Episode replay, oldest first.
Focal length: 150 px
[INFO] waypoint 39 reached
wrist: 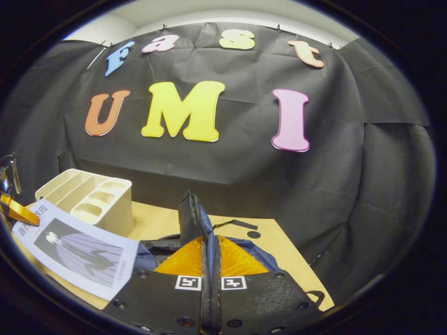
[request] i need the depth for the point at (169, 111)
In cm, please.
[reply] 59.3 cm
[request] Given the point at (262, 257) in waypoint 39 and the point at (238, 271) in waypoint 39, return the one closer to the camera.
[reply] the point at (238, 271) in waypoint 39
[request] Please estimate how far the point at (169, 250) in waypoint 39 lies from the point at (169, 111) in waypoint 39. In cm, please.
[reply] 59.6 cm
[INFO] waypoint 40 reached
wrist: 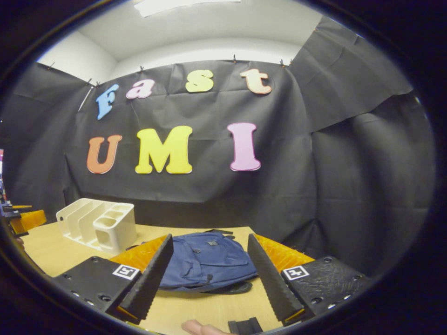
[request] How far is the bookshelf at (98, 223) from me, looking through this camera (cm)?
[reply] 39.5 cm
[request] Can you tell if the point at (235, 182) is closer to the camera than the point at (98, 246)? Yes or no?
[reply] no
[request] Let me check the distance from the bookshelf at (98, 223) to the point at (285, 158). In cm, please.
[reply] 94.2 cm
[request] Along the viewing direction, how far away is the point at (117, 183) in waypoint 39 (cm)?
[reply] 40.2 cm
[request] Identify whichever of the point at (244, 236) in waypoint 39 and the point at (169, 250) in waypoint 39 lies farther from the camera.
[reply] the point at (244, 236) in waypoint 39
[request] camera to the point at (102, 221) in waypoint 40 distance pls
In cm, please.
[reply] 41.8 cm
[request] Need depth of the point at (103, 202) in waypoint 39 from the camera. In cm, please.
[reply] 32.2 cm
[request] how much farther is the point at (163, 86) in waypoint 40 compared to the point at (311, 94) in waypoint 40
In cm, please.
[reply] 22.6 cm
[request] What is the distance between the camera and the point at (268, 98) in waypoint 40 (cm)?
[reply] 81.3 cm
